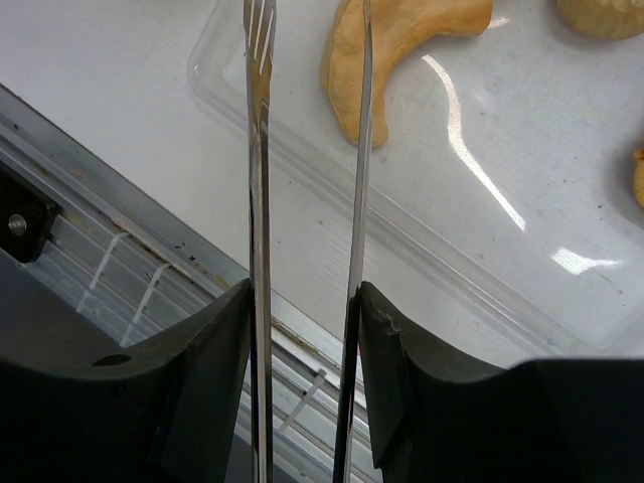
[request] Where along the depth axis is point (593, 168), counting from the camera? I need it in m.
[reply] Judging by eye, point (593, 168) is 0.256 m from the camera.
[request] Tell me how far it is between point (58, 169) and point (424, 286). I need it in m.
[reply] The actual distance between point (58, 169) and point (424, 286) is close to 0.336 m.
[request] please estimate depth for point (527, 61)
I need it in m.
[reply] Point (527, 61) sits 0.253 m from the camera.
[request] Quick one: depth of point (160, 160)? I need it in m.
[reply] Point (160, 160) appears at a camera distance of 0.324 m.
